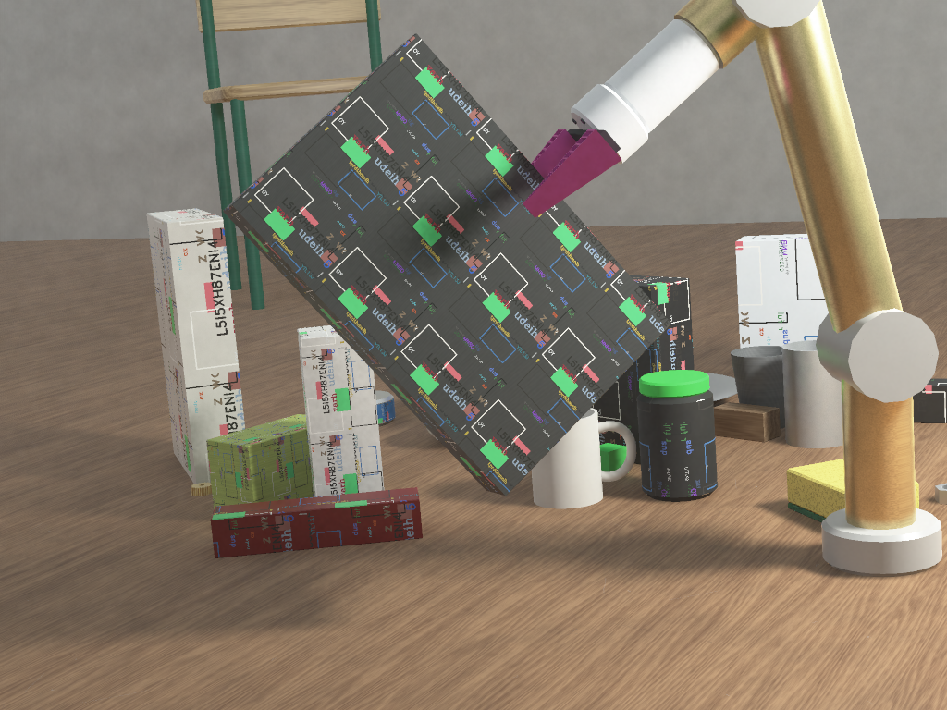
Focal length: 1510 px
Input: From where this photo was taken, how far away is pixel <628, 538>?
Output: 1.4 m.
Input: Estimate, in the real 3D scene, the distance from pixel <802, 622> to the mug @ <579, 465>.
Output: 0.4 m.
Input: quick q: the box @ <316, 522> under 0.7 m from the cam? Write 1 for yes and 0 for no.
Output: 0
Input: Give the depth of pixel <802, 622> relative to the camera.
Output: 1.1 m.
